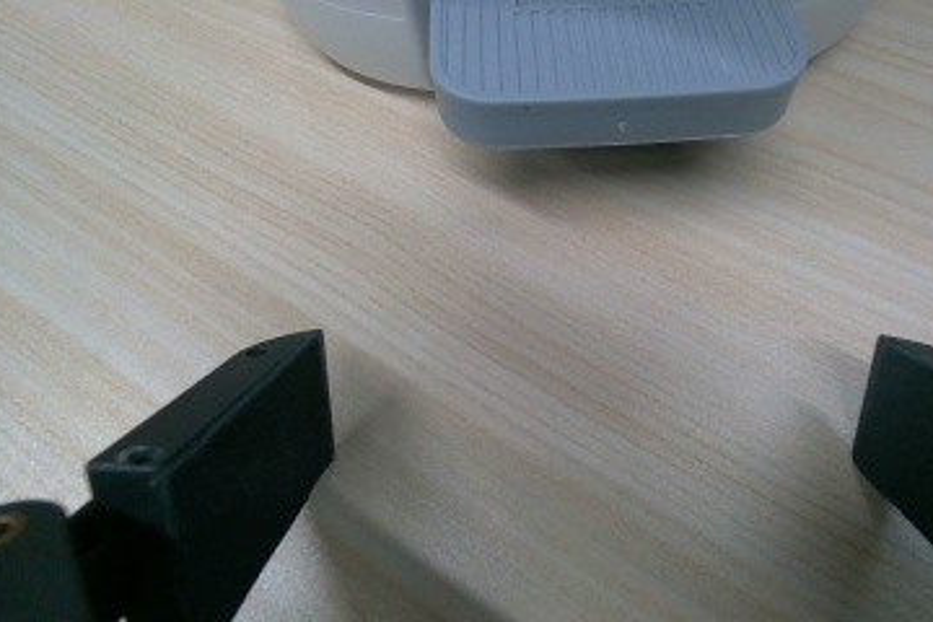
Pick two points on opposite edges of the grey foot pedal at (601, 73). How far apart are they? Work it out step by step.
True span ≈ 6.4 cm
Edge pixels: (431, 73), (802, 73)
Span in the image = 802 - 431 = 371 px
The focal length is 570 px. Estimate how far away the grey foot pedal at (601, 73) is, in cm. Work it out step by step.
Distance = focal length × true span / span in the image = 570 × 6.4 / 371 = 9.8 cm
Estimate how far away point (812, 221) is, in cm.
12.1
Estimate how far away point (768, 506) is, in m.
0.094
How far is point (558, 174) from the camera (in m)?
0.126
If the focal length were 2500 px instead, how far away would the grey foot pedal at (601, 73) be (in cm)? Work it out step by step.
Distance = focal length × true span / span in the image = 2500 × 6.4 / 371 = 43.1 cm
